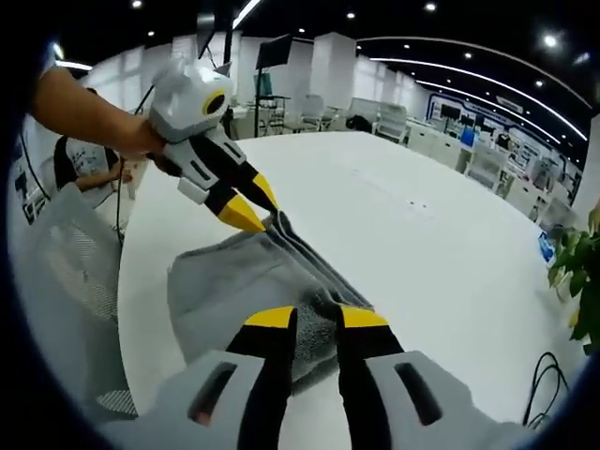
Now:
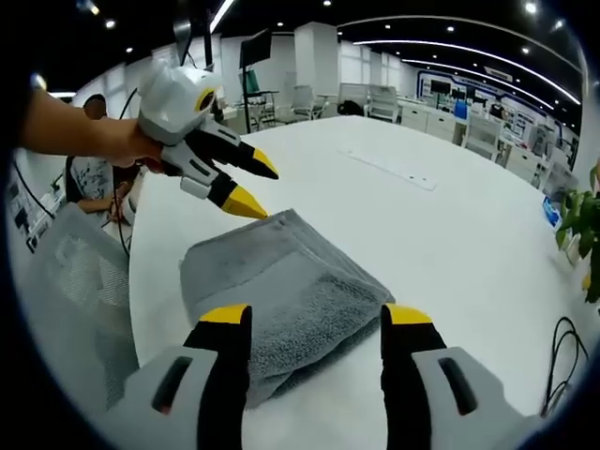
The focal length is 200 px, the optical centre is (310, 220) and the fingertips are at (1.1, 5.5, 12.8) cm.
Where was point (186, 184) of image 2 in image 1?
[183, 185]
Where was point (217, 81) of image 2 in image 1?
[229, 84]
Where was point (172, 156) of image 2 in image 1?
[175, 154]
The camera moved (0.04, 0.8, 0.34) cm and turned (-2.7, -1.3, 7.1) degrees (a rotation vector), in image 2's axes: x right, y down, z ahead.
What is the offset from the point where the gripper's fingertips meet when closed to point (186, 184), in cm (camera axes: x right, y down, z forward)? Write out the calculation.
Match in image 1: (183, 185)
Lens distortion: too large to triangulate
Estimated depth: about 16.1 cm
Right of the camera: about -11.8 cm
Down from the camera: about -3.4 cm
Offset = (right, down, depth) - fingertips = (-11.8, -3.4, 16.1) - (1.1, 5.5, 12.8) = (-12.9, -8.9, 3.3) cm
If I closed now, would that point be between the fingertips? no
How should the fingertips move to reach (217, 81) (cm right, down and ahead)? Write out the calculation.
Match in image 1: (229, 84)
Lens distortion: too large to triangulate
Estimated depth: about 14.9 cm
Right of the camera: about -9.3 cm
Down from the camera: about -14.1 cm
Offset = (right, down, depth) - fingertips = (-9.3, -14.1, 14.9) - (1.1, 5.5, 12.8) = (-10.4, -19.6, 2.1) cm
If I closed now, would that point be between the fingertips? no
